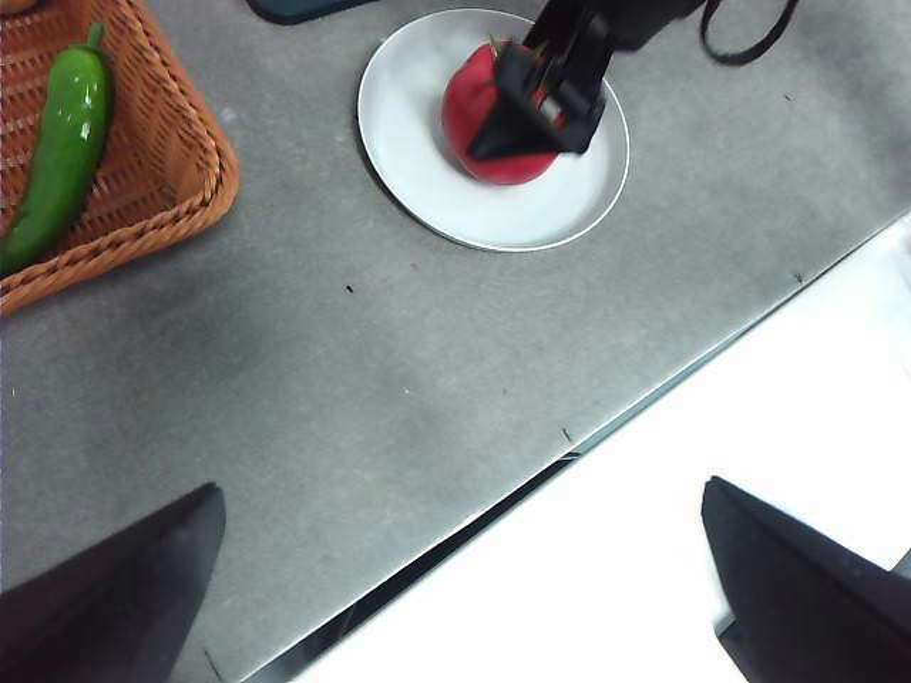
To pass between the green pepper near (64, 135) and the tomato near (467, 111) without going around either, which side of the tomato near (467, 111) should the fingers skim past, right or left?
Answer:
left
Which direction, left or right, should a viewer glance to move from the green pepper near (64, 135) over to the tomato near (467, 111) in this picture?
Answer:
right
